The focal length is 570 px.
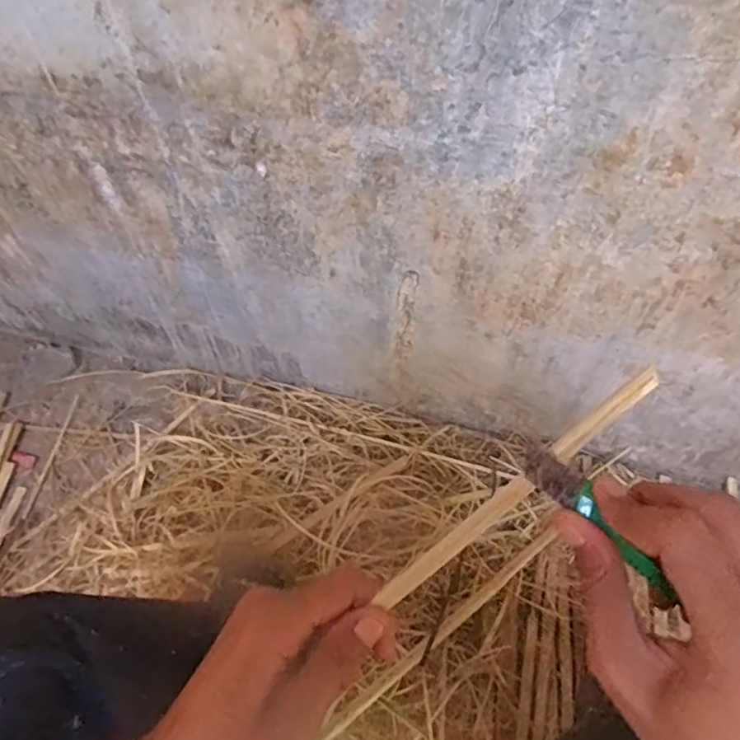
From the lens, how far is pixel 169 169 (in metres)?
0.71

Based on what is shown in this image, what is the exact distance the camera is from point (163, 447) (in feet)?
3.31

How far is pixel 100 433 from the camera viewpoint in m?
1.05

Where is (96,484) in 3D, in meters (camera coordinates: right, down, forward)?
(-0.485, 0.202, 1.016)

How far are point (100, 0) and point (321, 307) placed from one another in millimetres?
453

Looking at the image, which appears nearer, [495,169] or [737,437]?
[495,169]

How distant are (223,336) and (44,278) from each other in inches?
12.88

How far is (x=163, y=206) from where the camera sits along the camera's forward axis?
0.77m

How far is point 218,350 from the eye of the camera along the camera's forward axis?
1.05 metres

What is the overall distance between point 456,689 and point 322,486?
35.3cm

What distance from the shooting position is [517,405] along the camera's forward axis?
95.8cm

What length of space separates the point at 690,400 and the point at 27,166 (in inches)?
38.85

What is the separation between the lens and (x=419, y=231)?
0.70 metres

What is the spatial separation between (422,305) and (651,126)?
0.37 metres

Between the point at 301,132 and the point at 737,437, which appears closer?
the point at 301,132

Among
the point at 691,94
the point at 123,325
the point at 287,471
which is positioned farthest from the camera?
the point at 123,325

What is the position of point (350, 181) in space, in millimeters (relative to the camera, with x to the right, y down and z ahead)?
(-22, -218, 664)

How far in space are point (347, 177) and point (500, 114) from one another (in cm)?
18.8

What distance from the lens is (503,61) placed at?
1.678 ft

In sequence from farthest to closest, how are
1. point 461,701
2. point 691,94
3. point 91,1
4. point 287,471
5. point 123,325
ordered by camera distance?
point 123,325 > point 287,471 > point 461,701 > point 91,1 > point 691,94

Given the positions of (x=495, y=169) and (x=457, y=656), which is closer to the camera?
(x=495, y=169)

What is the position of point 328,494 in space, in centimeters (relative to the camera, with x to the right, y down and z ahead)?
(-6.7, 20.1, 92.8)

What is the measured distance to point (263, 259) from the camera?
81.7cm
